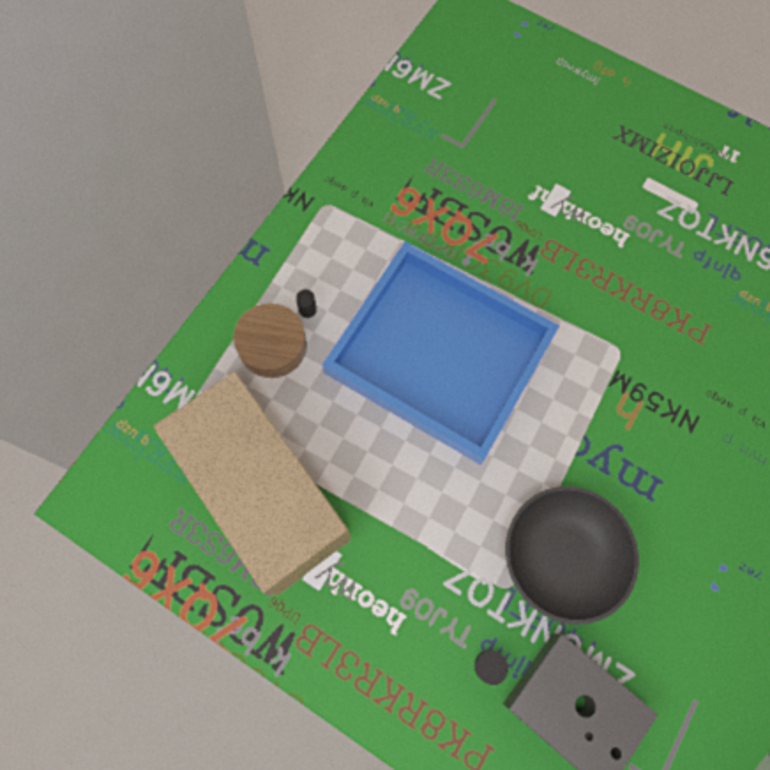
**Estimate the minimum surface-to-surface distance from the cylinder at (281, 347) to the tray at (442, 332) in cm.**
~2.0 centimetres

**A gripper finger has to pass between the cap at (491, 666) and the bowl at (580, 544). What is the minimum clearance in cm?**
~3.9 centimetres

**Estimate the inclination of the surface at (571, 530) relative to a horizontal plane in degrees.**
~2 deg

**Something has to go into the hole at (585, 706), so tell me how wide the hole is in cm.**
~1.4 centimetres

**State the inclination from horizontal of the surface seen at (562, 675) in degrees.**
~0 deg

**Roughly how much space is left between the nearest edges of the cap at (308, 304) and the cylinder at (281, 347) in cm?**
~0.6 centimetres

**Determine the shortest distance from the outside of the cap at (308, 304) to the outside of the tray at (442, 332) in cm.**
~3.3 centimetres

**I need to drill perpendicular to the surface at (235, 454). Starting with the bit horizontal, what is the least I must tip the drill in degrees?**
~90 deg

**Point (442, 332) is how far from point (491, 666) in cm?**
~25.5 centimetres

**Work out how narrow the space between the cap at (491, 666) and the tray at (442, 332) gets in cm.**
~13.3 centimetres

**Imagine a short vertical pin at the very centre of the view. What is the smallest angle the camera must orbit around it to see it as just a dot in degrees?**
~17 deg

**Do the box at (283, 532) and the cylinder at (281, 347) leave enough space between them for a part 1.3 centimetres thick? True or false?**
true

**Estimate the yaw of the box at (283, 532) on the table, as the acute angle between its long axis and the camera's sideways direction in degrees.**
~53 deg

